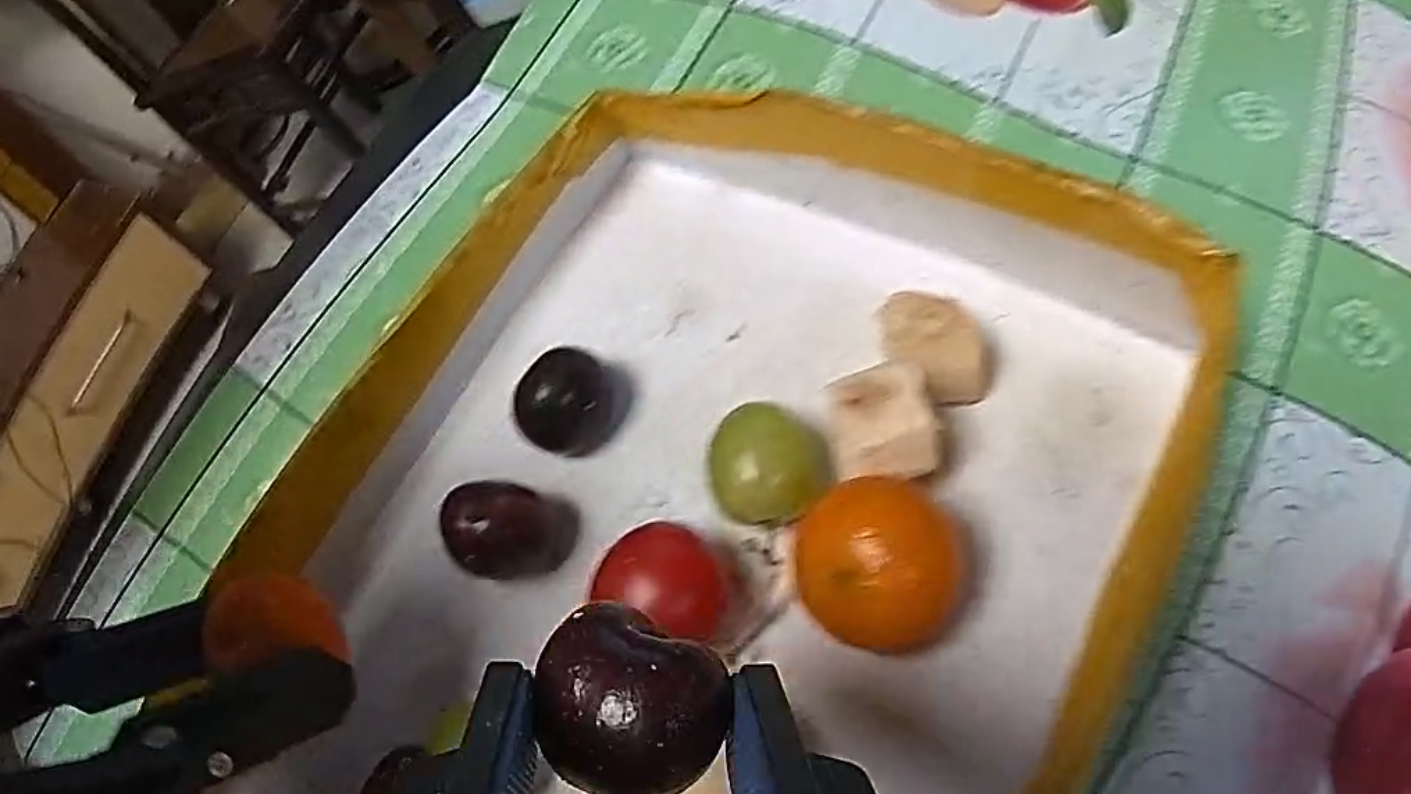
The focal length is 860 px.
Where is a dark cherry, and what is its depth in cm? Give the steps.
Pixel: (634, 723)
Edge pixels: (536, 665), (717, 756)
Apparent span = √((717 - 536)² + (756 - 665)²) = 203 px
Physical span ≈ 2.8 cm
Distance = focal length × physical span / apparent span = 860 × 2.8 / 203 = 11.9 cm
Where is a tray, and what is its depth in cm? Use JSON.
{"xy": [1180, 459], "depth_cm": 14.0}
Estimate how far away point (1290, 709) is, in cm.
13.8
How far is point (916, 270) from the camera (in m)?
0.213
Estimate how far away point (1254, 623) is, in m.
0.149
